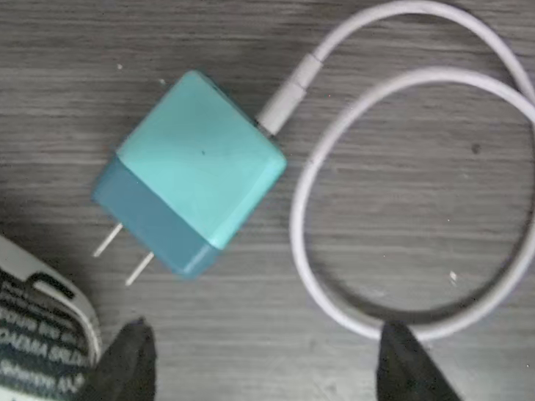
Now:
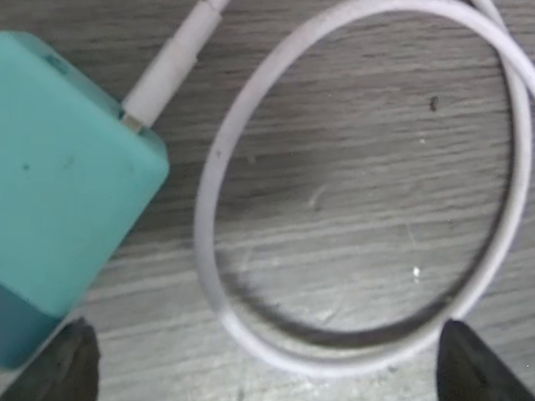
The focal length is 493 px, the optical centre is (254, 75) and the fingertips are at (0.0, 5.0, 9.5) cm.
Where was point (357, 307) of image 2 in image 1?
[404, 294]
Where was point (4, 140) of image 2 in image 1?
[189, 131]
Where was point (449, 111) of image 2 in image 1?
[488, 156]
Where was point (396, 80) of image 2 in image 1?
[448, 127]
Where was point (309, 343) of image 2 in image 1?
[365, 313]
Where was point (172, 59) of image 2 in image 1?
[287, 95]
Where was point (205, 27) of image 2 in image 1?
[310, 74]
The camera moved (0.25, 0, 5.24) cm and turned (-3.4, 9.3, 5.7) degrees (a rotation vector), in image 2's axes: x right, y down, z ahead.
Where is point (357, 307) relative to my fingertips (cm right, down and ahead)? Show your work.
In image 1: (404, 294)
Lens distortion: small
With the camera's turn undone = (404, 294) rotated by (3.4, -9.3, -5.7) degrees = (336, 241)
Shift in y = 241 - 307 = -66 px
Pixels from centre = 241 - 75 = 166 px
Depth = (focal length × move down - pixels from centre × move ahead) / shift = (493 × 0 - 166 × 5.24) / (-66) = (0 - 869.84) / (-66) = -869.84 / (-66) = 13.2 cm
Right of the camera ≈ 2.8 cm
Down from the camera ≈ 5.8 cm
From the fingertips = (right, down, depth) - fingertips = (2.8, 5.8, 13.2) - (0.0, 5.0, 9.5) = (2.8, 0.8, 3.7) cm
Would the fingertips close on that exact spot? no
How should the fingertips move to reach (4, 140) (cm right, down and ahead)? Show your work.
In image 1: (189, 131)
Lens distortion: small
With the camera's turn undone = (189, 131) rotated by (3.4, -9.3, -5.7) degrees = (110, 113)
Shift in x = 110 - 4 = 106 px
Pixels from centre = 110 - 254 = -144 px
Depth = (focal length × move right - pixels from centre × move ahead) / shift = (493 × 0.25 - (-144) × 5.24) / 106 = (123.25 - (-754.56)) / 106 = 877.81 / 106 = 8.3 cm
Right of the camera = (x - centre x) × depth / focal length = (4 - 254) × 8.3 / 493 = -4.2 cm
Down from the camera = (y - centre y) × depth / focal length = (140 - 75) × 8.3 / 493 = 1.1 cm
From the fingertips = (right, down, depth) - fingertips = (-4.2, 1.1, 8.3) - (0.0, 5.0, 9.5) = (-4.2, -3.9, -1.2) cm
Would the fingertips close on that exact spot? no
